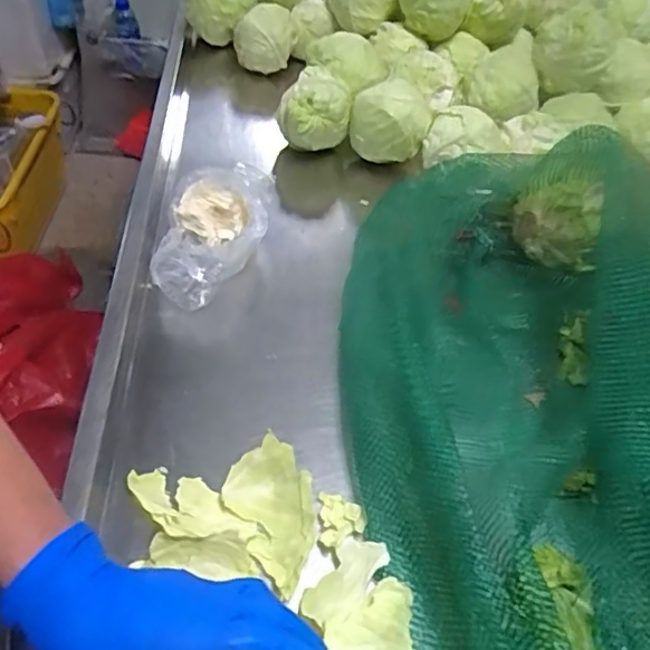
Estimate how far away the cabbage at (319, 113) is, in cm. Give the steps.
Edges: (314, 65), (314, 151)
Actual size ≈ 12.2 cm
Apparent size = 151 − 65 = 86 px
Focal length ≈ 620 px
Depth = focal length × actual size / apparent size = 620 × 12.2 / 86 = 88.0 cm
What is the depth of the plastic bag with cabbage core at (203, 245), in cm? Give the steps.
Edges: (240, 162), (188, 311)
Actual size ≈ 18.2 cm
Apparent size = √((240 − 188)² + (311 − 162)²) = 158 px
Depth = focal length × actual size / apparent size = 620 × 18.2 / 158 = 71.4 cm
